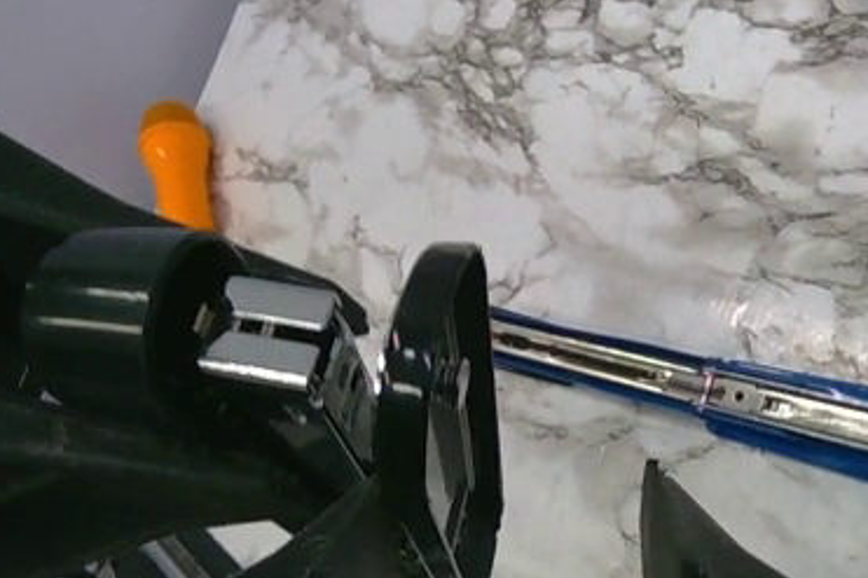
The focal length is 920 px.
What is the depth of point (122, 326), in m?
0.12
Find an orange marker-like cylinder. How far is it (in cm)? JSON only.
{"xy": [171, 136], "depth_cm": 64.0}
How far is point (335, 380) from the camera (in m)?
0.13
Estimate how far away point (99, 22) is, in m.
0.66
